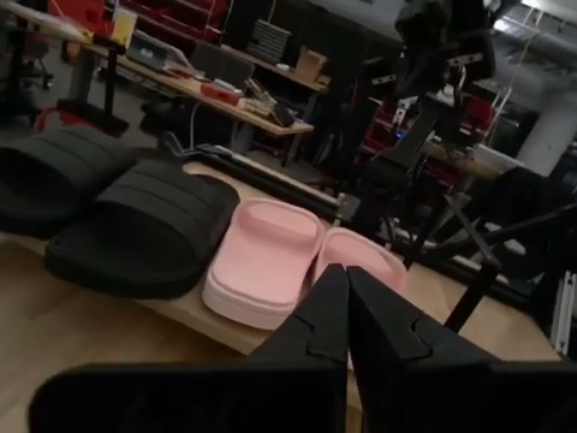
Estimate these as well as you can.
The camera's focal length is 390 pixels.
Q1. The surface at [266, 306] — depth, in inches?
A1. 11.9

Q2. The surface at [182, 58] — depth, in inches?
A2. 86.0

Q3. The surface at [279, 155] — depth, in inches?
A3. 181.3

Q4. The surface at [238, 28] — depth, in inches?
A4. 177.9

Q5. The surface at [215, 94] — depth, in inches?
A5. 83.3

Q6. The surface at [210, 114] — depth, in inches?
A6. 103.1

